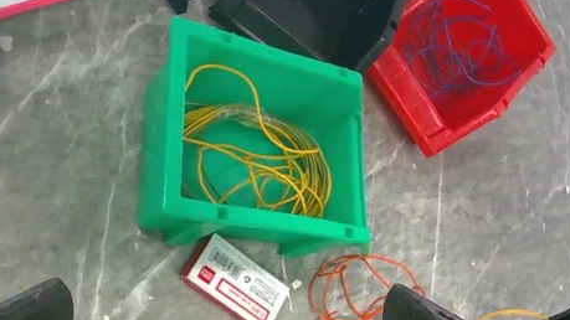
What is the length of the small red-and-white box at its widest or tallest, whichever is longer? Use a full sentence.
The estimated length of the small red-and-white box is 7.1 cm.

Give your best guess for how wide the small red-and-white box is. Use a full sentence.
Width-wise, the small red-and-white box comes in at 3.8 cm.

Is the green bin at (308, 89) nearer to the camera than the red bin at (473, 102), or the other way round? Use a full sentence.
Out of the red bin at (473, 102) and the green bin at (308, 89), closest to the camera is the green bin.

